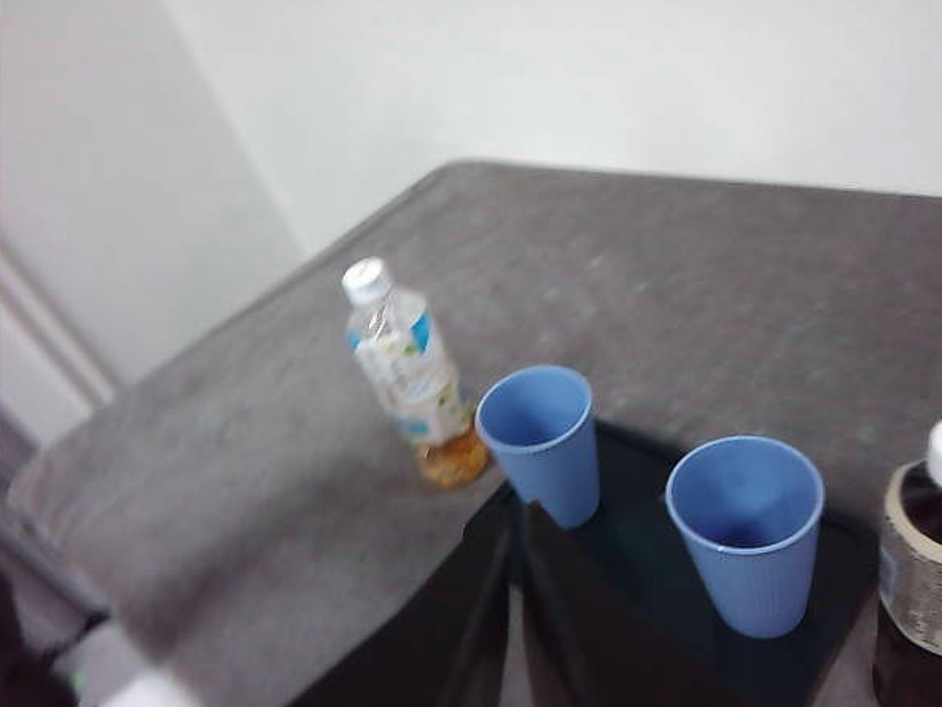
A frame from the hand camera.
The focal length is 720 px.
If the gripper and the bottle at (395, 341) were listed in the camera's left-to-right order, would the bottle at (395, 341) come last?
No
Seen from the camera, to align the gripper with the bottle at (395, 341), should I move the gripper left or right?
Left
